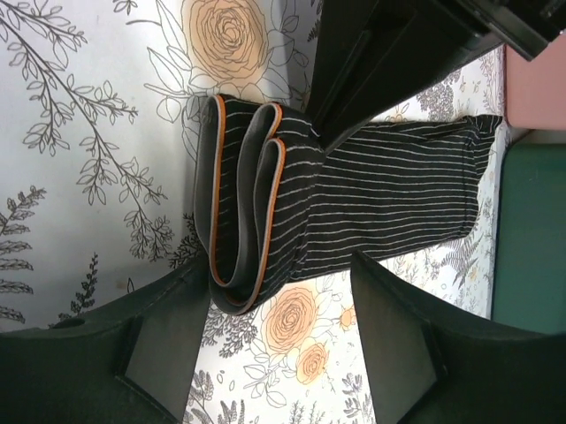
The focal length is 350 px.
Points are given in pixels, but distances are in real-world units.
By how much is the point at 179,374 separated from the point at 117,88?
0.315ft

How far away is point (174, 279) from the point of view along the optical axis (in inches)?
4.31

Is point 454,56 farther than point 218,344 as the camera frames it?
No

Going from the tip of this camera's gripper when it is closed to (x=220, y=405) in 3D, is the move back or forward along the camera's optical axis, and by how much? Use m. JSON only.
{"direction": "forward", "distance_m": 0.025}

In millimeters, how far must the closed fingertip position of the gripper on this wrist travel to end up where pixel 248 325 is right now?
49

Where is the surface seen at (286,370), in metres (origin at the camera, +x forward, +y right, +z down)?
(0.203, 0.002, 0.091)

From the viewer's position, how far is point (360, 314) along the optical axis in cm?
13.3

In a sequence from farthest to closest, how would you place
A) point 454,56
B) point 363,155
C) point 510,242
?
1. point 510,242
2. point 363,155
3. point 454,56

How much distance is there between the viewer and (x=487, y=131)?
0.921ft

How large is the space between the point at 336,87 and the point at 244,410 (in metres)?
0.17

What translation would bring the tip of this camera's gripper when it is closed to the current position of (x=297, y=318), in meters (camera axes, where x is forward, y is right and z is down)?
(0.051, 0.010, 0.040)

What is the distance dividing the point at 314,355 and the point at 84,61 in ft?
0.64

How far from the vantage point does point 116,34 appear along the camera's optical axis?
0.375ft

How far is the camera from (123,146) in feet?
0.40

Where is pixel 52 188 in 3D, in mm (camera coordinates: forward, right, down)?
(111, -74, -9)

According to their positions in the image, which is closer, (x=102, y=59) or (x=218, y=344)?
(x=102, y=59)

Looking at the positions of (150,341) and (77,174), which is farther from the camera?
(77,174)

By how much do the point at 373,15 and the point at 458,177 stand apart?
0.18 metres

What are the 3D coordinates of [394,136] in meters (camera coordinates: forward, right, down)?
(0.214, 0.069, -0.049)

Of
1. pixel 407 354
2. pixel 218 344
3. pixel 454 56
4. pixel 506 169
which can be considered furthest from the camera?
pixel 506 169

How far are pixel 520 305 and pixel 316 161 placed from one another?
0.41 m

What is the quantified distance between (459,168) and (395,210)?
0.08m

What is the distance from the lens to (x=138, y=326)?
0.08m

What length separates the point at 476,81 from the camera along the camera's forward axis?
0.30m

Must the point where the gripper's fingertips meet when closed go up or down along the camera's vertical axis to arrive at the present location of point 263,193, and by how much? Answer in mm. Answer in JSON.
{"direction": "up", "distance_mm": 27}

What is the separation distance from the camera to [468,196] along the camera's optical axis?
273 mm

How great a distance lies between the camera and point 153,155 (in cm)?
13.0
